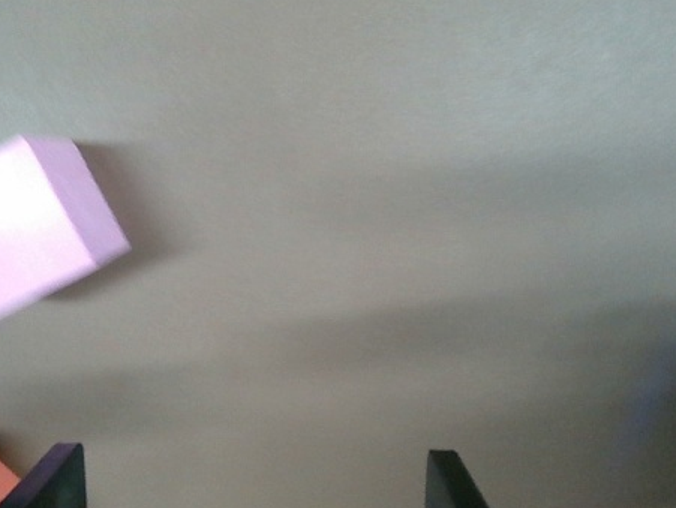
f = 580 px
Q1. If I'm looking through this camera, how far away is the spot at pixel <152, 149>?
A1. 288 mm.

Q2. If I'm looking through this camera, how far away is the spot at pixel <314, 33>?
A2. 289 mm.

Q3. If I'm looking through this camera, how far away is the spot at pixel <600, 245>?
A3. 324 mm.

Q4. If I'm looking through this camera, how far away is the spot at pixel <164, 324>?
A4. 302 mm.

